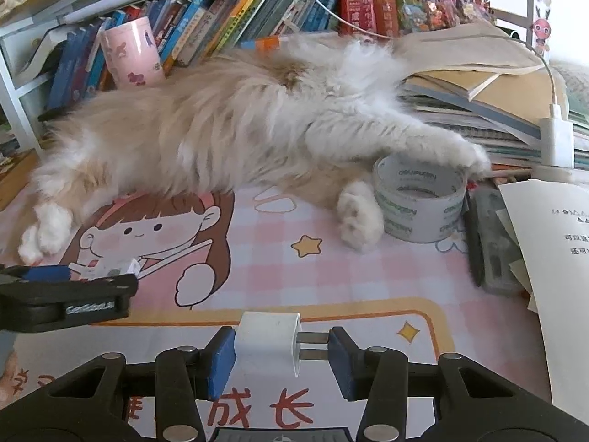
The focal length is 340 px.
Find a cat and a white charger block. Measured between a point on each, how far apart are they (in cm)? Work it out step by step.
Cat: pixel (301, 116), depth ≈ 30.6 cm
White charger block: pixel (265, 342), depth ≈ 13.4 cm
Gap in the image plane ≈ 16.6 cm
Depth gap = 30.6 − 13.4 = 17.2 cm
Total distance = √(gap in the image plane² + depth gap²) = √(16.6² + 17.2²) = 23.9 cm
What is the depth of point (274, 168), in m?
0.335
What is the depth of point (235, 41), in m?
0.471
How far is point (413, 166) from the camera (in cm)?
27.5
